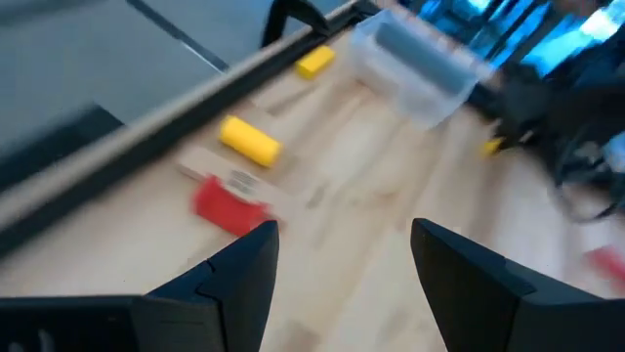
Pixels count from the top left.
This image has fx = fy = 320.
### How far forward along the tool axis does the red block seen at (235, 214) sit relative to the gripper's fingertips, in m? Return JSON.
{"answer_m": 0.165}

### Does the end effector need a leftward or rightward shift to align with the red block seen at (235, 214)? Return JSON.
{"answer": "left"}

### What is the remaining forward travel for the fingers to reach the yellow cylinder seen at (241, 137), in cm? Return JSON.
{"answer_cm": 22.5}

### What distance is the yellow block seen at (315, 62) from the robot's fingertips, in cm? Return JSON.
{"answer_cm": 39.3}

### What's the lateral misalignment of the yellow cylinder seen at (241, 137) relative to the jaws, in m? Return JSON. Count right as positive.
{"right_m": -0.087}

